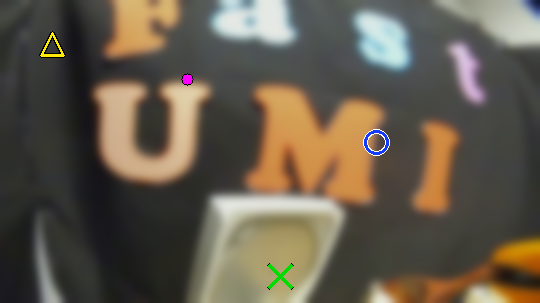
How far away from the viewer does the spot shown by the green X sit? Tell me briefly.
Approximately 411 mm.

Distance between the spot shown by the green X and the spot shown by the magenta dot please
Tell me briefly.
Around 624 mm, point to point.

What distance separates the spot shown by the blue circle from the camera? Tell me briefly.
838 mm.

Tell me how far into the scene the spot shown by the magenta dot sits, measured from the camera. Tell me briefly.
About 780 mm.

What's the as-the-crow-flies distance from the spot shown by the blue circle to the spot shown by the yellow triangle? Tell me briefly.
Looks like 1075 mm.

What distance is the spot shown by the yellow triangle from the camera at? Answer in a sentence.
It's about 749 mm away.

